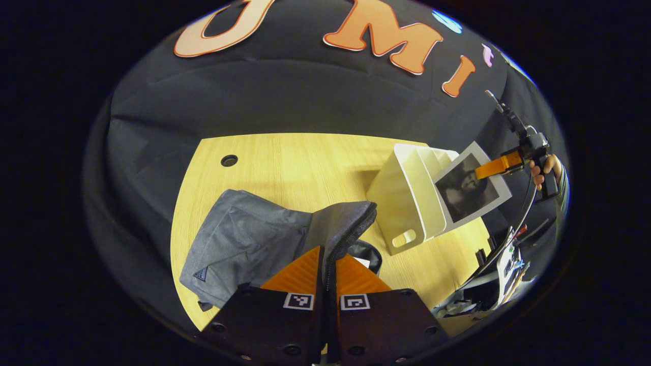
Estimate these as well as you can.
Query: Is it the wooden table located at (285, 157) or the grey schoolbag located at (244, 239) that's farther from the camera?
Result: The wooden table
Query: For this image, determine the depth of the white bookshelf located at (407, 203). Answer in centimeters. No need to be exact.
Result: 33 centimeters
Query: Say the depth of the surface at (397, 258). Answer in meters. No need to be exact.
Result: 0.37 meters
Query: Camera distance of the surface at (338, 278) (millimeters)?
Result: 90 millimeters
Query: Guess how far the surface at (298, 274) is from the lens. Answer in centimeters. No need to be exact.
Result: 9 centimeters
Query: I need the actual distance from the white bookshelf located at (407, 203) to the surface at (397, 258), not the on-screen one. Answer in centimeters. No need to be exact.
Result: 19 centimeters
